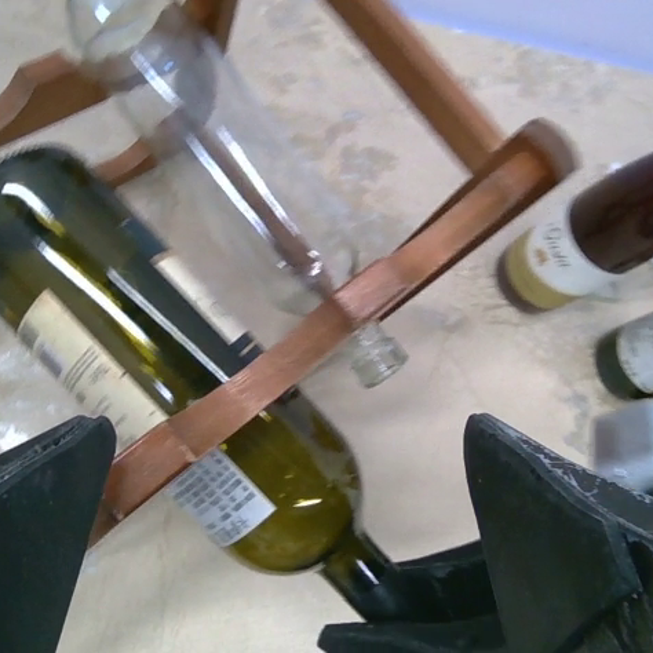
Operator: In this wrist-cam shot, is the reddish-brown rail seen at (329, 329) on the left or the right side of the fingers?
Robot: Right
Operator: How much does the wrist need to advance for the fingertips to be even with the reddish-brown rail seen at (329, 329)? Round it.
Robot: 0.06 m
